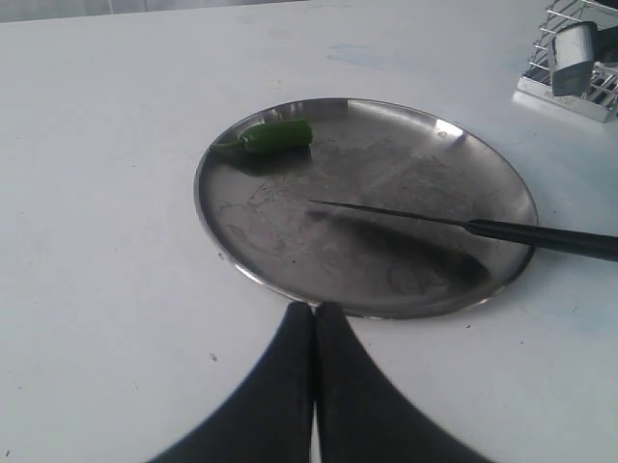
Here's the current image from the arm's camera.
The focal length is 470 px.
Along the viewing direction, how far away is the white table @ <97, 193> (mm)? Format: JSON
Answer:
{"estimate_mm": 355}
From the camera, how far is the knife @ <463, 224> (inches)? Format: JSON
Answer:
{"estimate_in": 13.3}
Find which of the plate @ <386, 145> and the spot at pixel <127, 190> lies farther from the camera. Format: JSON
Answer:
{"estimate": "plate @ <386, 145>"}
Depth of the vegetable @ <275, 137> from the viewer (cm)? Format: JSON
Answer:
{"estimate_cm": 39.9}
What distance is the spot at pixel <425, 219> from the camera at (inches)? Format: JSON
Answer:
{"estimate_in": 13.8}
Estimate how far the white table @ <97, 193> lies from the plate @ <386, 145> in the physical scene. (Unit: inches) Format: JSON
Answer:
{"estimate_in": 9.6}
